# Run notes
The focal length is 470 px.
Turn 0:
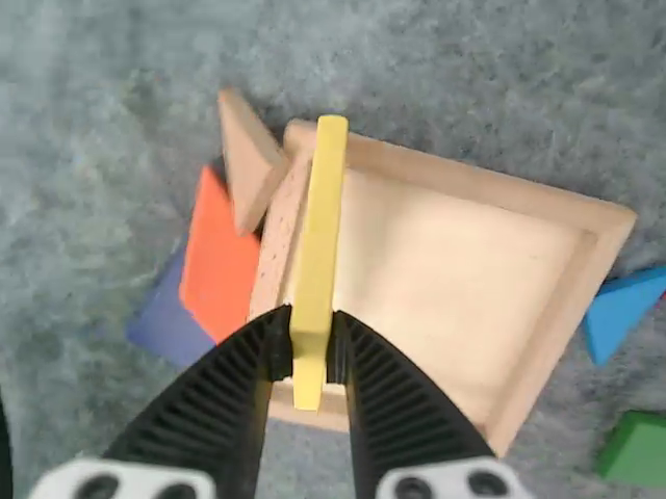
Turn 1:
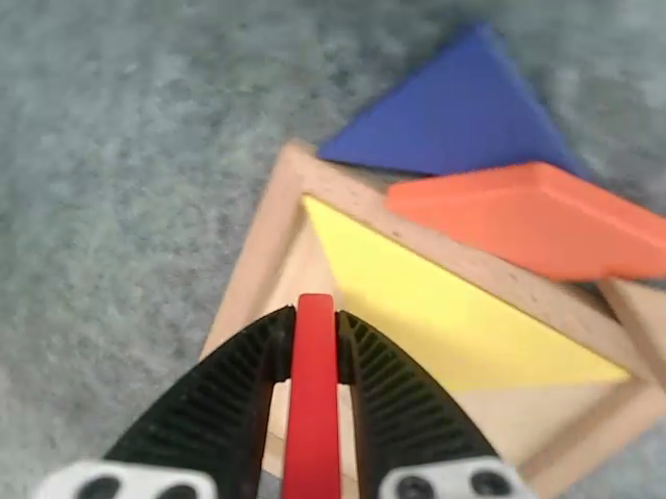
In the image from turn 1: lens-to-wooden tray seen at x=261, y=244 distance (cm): 14.5
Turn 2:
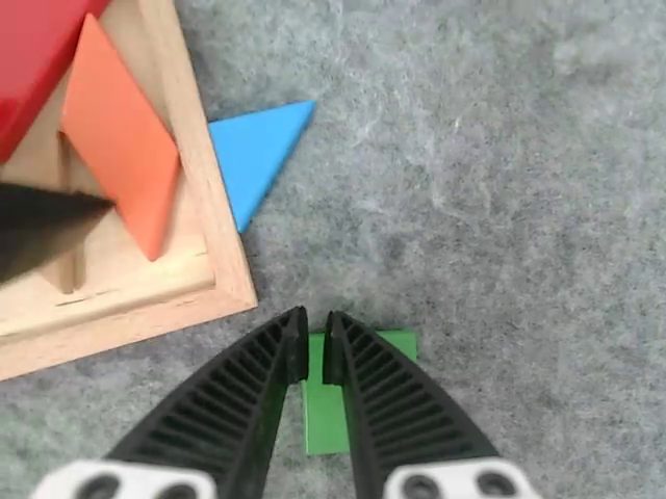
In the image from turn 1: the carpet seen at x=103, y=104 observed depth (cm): 13.6
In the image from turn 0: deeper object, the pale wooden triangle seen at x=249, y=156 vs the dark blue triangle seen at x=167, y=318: dark blue triangle
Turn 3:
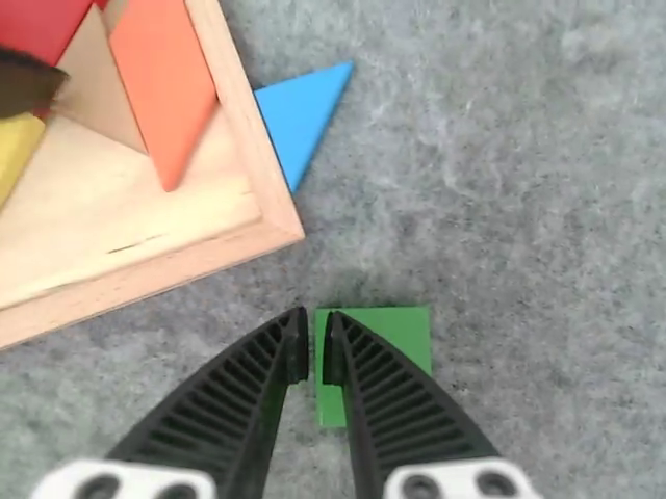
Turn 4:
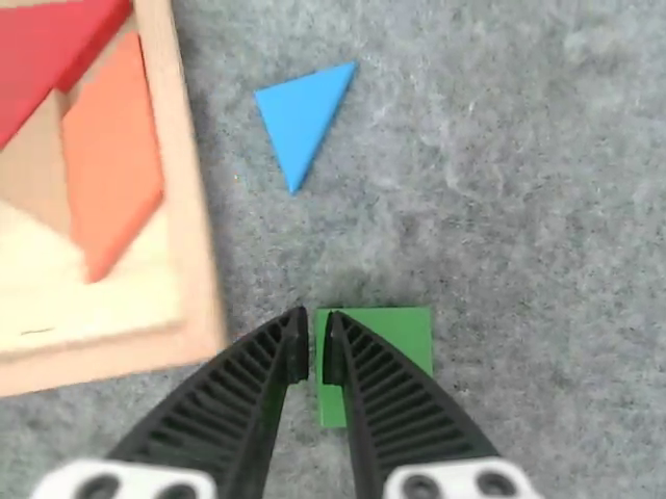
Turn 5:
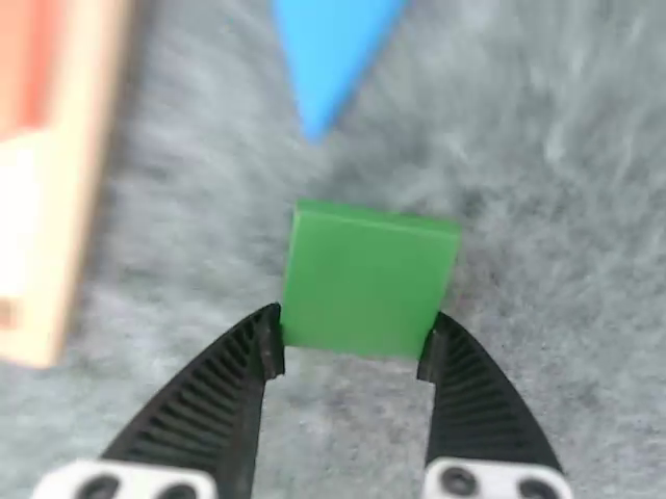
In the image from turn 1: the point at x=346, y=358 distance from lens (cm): 11.4
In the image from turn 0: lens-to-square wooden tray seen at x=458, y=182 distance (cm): 16.5
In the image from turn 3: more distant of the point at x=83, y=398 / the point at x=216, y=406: point at x=83, y=398
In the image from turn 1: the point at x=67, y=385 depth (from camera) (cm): 20.7
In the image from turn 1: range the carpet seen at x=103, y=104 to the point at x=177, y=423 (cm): 9.5
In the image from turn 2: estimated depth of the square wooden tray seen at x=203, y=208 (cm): 14.6
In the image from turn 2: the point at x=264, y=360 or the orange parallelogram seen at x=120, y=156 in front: point at x=264, y=360
